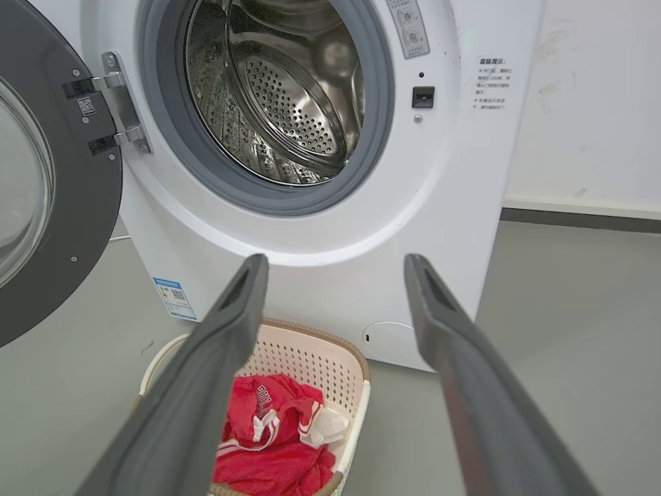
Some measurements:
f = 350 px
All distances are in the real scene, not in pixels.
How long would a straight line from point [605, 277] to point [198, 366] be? 97.5 centimeters.
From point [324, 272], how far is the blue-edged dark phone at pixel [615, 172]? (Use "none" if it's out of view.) none
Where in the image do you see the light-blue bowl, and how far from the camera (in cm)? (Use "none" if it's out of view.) none
